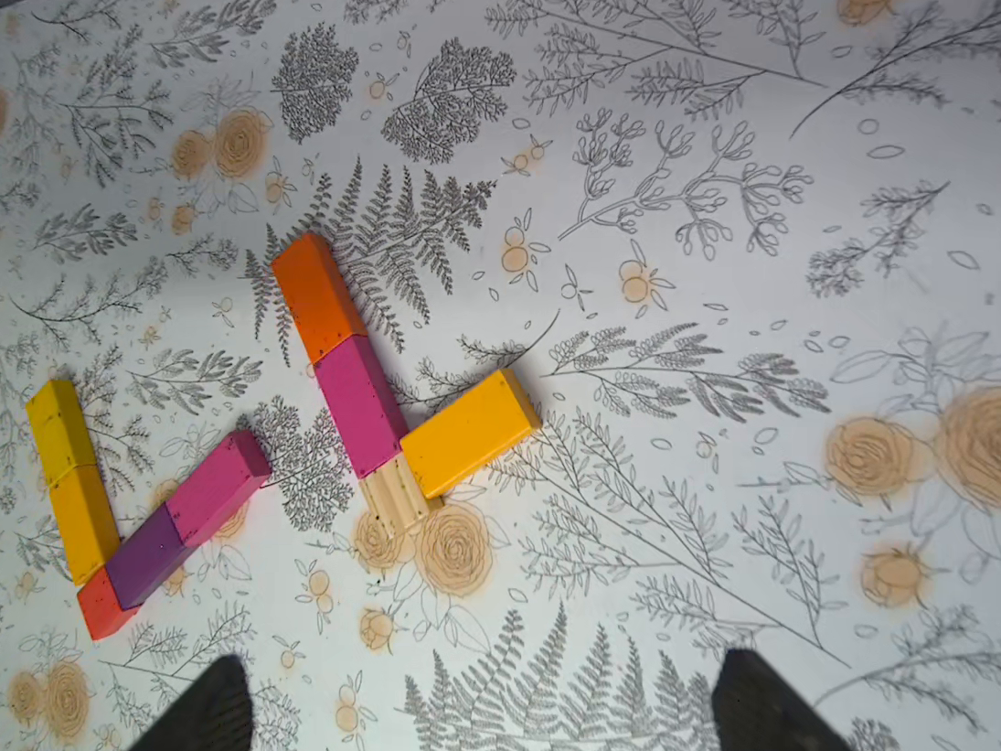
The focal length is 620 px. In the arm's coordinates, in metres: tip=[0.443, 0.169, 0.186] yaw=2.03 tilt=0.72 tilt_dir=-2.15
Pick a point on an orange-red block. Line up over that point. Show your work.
Orange-red block: pixel (326, 318)
Going straight down, the gripper lands at: (653, 527)
Offset right in the image ≈ -0.156 m
Offset up in the image ≈ 0.087 m
Image right, in the arm's axes = (cos(yaw), sin(yaw)) = (cos(2.03), sin(2.03)) = (-0.443, 0.896)
Image up, in the arm's axes = (-sin(yaw), cos(yaw)) = (-0.896, -0.443)
Move = offset right × image right + offset up × image up = -0.156 × (-0.443, 0.896) + 0.087 × (-0.896, -0.443) = (-0.009, -0.178) m
Target = tip + move = (0.443, 0.169) + (-0.009, -0.178) = (0.434, -0.009) m
Length of the move = √((-0.009)² + (-0.178)²) = 0.178 m
Lined up before moving (within 0.02 m)? 0.178 ≥ 0.02, so no
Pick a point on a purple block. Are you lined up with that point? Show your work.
Purple block: pixel (351, 375)
Going straight down, the gripper lands at: (653, 527)
Offset right in the image ≈ -0.140 m
Offset up in the image ≈ 0.060 m
Image right, in the arm's axes = (cos(yaw), sin(yaw)) = (cos(2.03), sin(2.03)) = (-0.443, 0.896)
Image up, in the arm's axes = (-sin(yaw), cos(yaw)) = (-0.896, -0.443)
Move = offset right × image right + offset up × image up = -0.140 × (-0.443, 0.896) + 0.060 × (-0.896, -0.443) = (0.008, -0.152) m
Target = tip + move = (0.443, 0.169) + (0.008, -0.152) = (0.451, 0.017) m
Length of the move = √(0.008² + (-0.152)²) = 0.152 m
Lined up (within 0.02 m)? 0.152 ≥ 0.02, so no
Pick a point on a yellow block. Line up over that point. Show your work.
Yellow block: pixel (484, 421)
Going straight down, the gripper lands at: (653, 527)
Offset right in the image ≈ -0.069 m
Offset up in the image ≈ 0.039 m
Image right, in the arm's axes = (cos(yaw), sin(yaw)) = (cos(2.03), sin(2.03)) = (-0.443, 0.896)
Image up, in the arm's axes = (-sin(yaw), cos(yaw)) = (-0.896, -0.443)
Move = offset right × image right + offset up × image up = -0.069 × (-0.443, 0.896) + 0.039 × (-0.896, -0.443) = (-0.004, -0.079) m
Target = tip + move = (0.443, 0.169) + (-0.004, -0.079) = (0.439, 0.090) m
Length of the move = √((-0.004)² + (-0.079)²) = 0.079 m
Lined up before moving (within 0.02 m)? 0.079 ≥ 0.02, so no
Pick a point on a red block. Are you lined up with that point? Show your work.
Red block: pixel (101, 608)
Going straight down, the gripper lands at: (653, 527)
Offset right in the image ≈ -0.315 m
Offset up in the image ≈ -0.064 m
Image right, in the arm's axes = (cos(yaw), sin(yaw)) = (cos(2.03), sin(2.03)) = (-0.443, 0.896)
Image up, in the arm's axes = (-sin(yaw), cos(yaw)) = (-0.896, -0.443)
Move = offset right × image right + offset up × image up = -0.315 × (-0.443, 0.896) + (-0.064) × (-0.896, -0.443) = (0.197, -0.254) m
Target = tip + move = (0.443, 0.169) + (0.197, -0.254) = (0.640, -0.085) m
Length of the move = √(0.197² + (-0.254)²) = 0.321 m
Lined up (within 0.02 m)? 0.321 ≥ 0.02, so no
